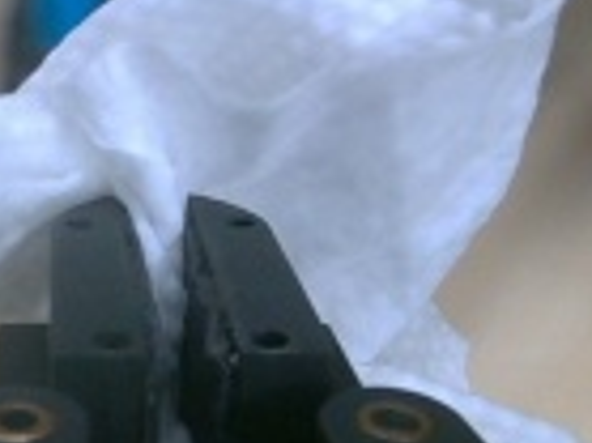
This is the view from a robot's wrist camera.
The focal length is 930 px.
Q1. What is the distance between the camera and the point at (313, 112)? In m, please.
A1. Roughly 0.121 metres

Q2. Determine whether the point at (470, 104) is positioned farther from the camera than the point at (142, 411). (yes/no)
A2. Yes

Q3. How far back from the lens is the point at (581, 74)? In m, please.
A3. Roughly 0.240 metres

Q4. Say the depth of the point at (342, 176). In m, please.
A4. Roughly 0.125 metres

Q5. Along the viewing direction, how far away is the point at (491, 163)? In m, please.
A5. Roughly 0.137 metres

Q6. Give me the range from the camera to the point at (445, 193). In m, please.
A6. Roughly 0.133 metres

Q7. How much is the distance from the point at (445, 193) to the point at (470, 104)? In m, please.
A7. Roughly 0.012 metres

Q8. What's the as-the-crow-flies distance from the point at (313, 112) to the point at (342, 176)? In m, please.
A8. Roughly 0.010 metres

